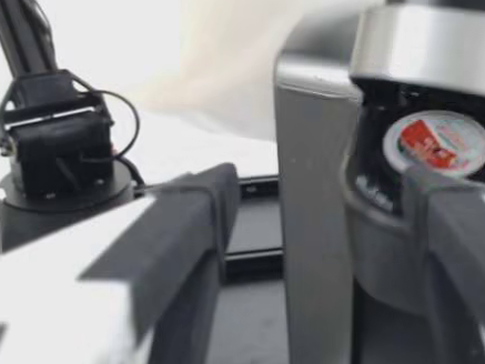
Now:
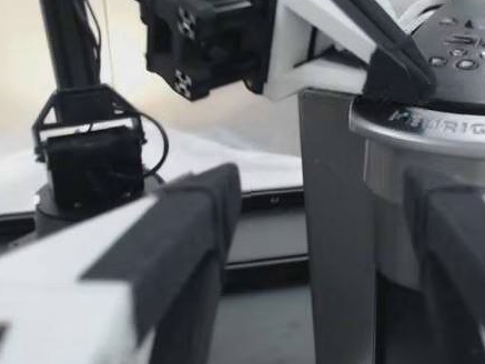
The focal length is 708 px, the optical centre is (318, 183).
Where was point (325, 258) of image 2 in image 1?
[301, 260]
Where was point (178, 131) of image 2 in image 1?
[151, 114]
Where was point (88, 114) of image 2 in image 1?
[50, 98]
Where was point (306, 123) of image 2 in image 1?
[284, 120]
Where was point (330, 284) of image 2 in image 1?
[305, 287]
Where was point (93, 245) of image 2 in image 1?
on the gripper
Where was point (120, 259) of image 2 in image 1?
on the gripper
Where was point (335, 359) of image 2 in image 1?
[309, 362]
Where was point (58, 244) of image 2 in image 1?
on the gripper
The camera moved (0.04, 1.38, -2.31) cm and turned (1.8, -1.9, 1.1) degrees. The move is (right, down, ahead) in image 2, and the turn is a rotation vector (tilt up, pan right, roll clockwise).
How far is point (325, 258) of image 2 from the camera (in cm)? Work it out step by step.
Match in image 1: (301, 260)
Lens distortion: small
Without the rotation = (301, 260) rotated by (-1.8, 1.9, -1.1) degrees = (326, 283)
Disparity in y = 283 − 258 = 25 px
Pixels from centre = 283 − 183 = 100 px
Depth = (focal length × move down − pixels from centre × move ahead) ÷ disparity = (708 × 1.38 − 100 × (-2.31)) ÷ 25 = (977.04 − (-231)) ÷ 25 = 1208.04 ÷ 25 = 48.3 cm
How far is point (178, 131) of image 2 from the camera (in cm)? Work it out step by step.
Match in image 1: (151, 114)
Lens distortion: small
Without the rotation = (151, 114) rotated by (-1.8, 1.9, -1.1) degrees = (175, 140)
Disparity in y = 140 − 131 = 9 px, too small to triangulate
Estimated depth ≈ 104.7 cm
